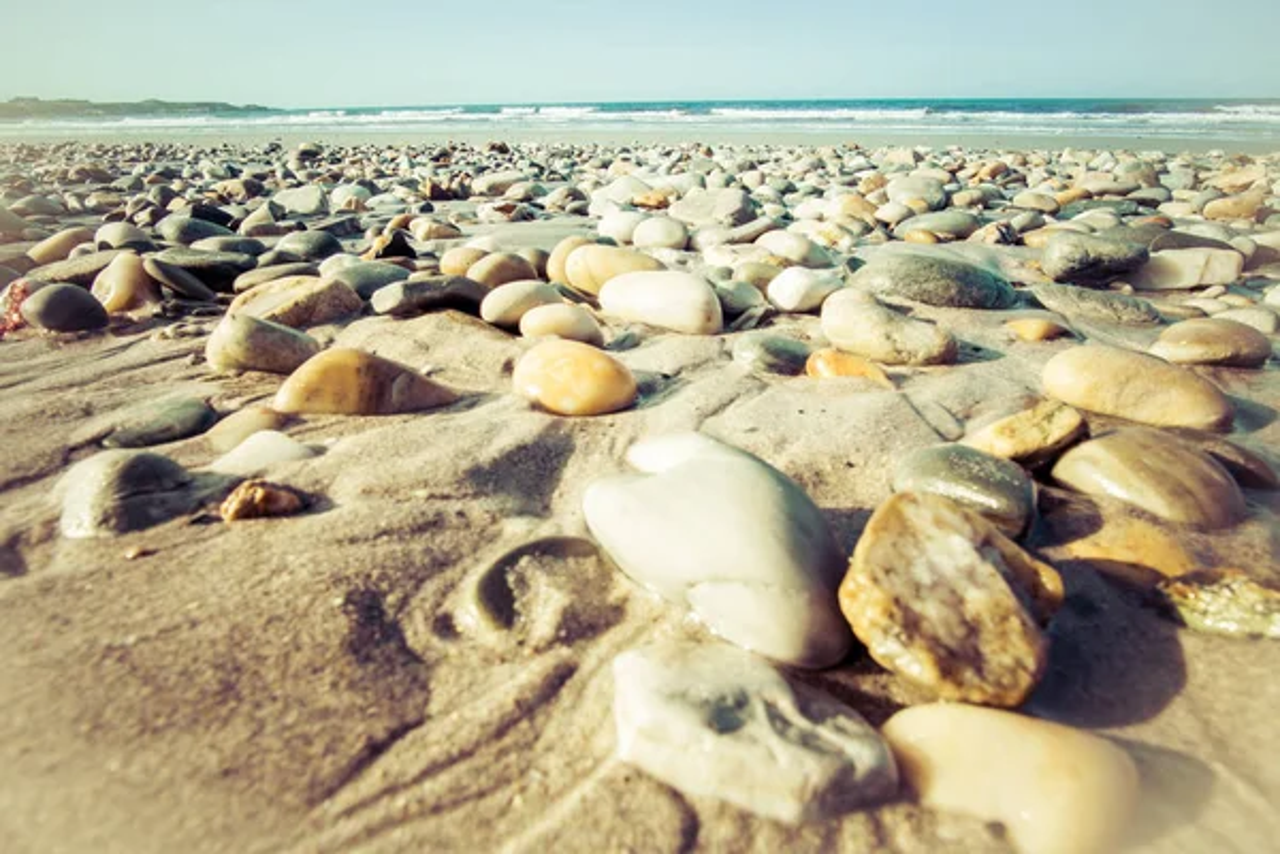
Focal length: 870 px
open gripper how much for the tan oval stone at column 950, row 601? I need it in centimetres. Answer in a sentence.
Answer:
The estimated width of the tan oval stone at column 950, row 601 is 8.2 centimetres.
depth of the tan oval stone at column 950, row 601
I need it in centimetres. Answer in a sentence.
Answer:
In this image, the depth of the tan oval stone at column 950, row 601 is roughly 31.3 centimetres.
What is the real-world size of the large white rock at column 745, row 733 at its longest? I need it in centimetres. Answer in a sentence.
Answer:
At its longest, the large white rock at column 745, row 733 measures roughly 9.7 centimetres.
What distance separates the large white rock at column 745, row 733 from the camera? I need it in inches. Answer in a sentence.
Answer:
Measured from the camera, the large white rock at column 745, row 733 is 11.1 inches away.
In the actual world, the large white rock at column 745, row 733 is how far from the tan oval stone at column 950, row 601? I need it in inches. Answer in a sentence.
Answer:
The vector from the large white rock at column 745, row 733 to the tan oval stone at column 950, row 601 has a length of 3.6 inches.
